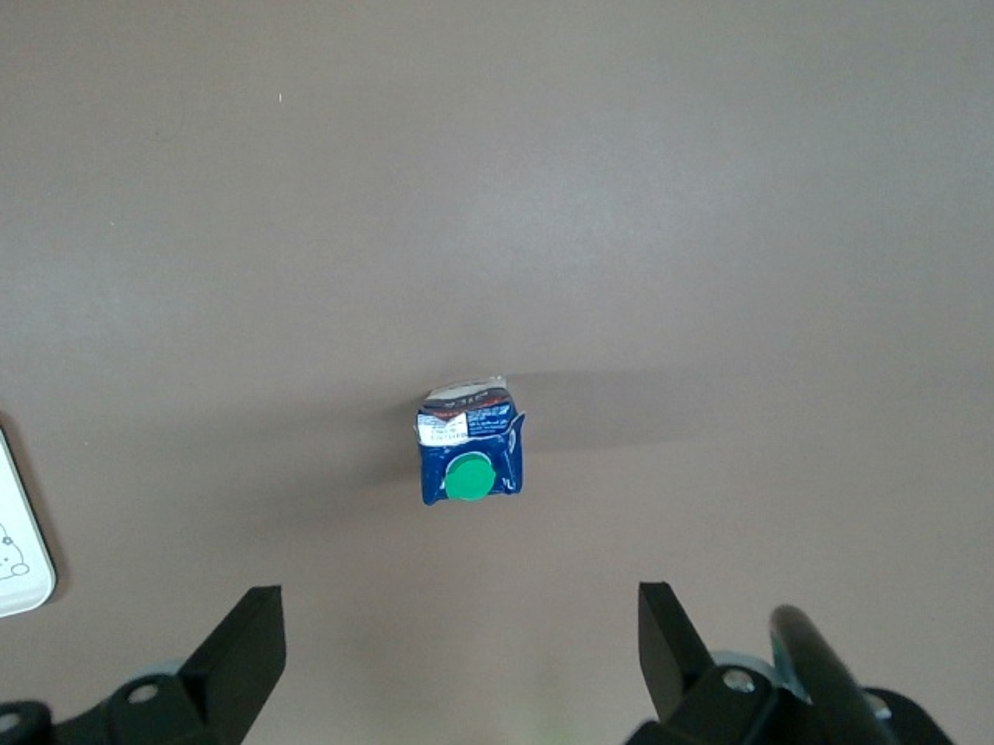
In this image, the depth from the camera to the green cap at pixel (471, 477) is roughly 40.5 centimetres.
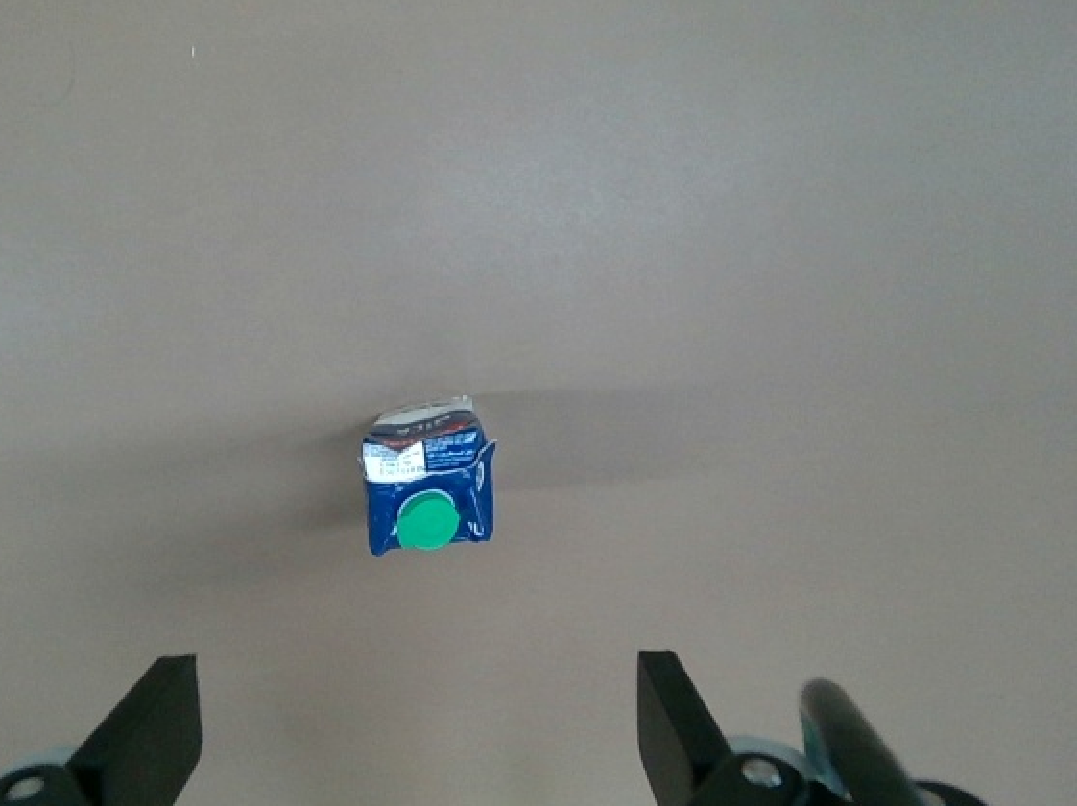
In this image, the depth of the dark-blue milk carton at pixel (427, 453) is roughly 40.4 centimetres.
